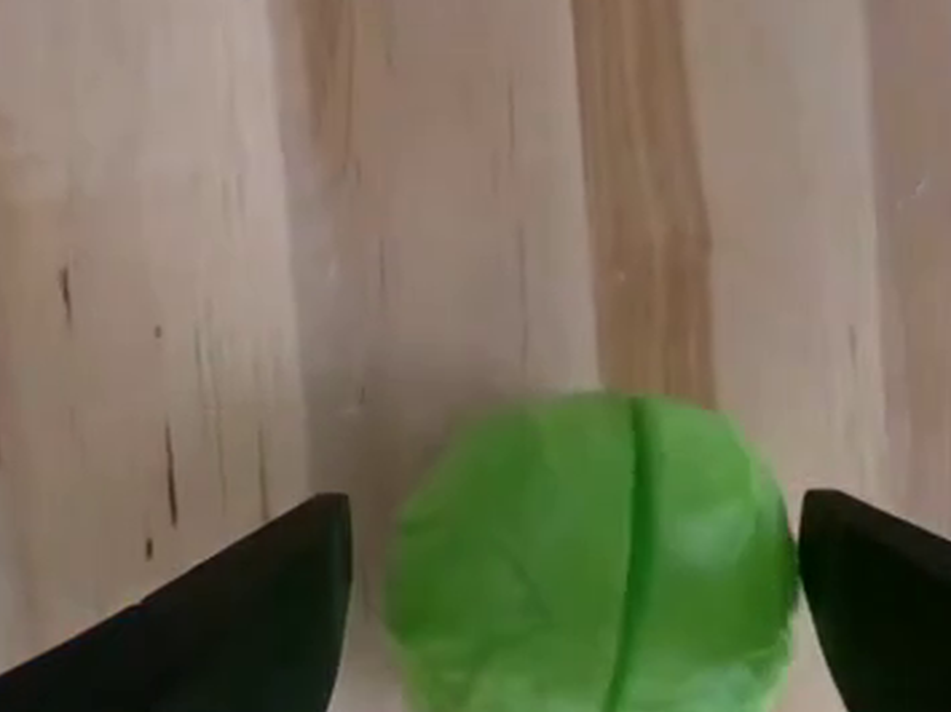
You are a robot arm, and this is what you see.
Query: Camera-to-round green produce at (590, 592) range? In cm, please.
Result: 9.3 cm
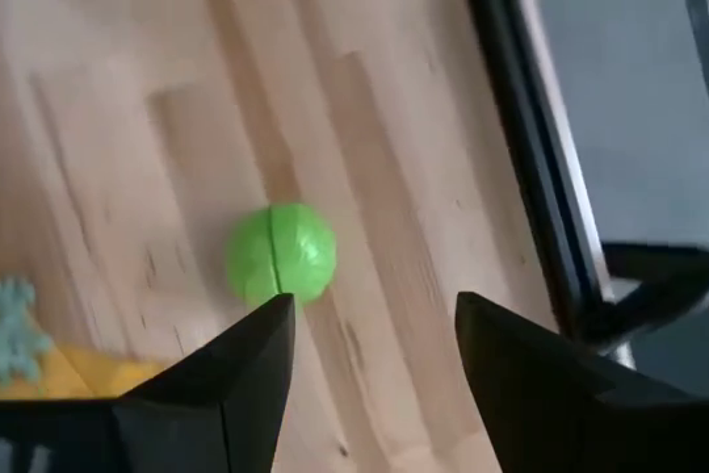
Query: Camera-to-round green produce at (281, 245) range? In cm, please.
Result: 18.9 cm
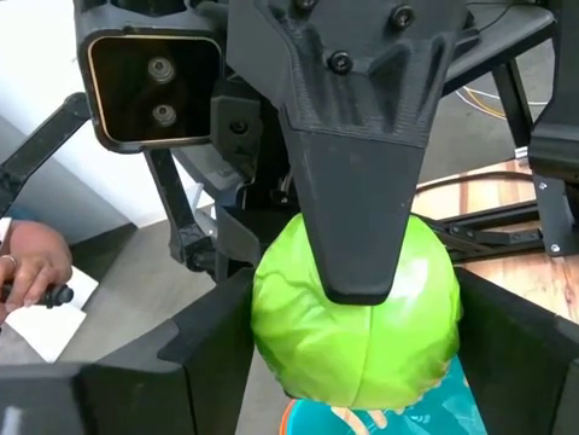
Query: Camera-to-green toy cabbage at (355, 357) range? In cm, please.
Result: 8.2 cm
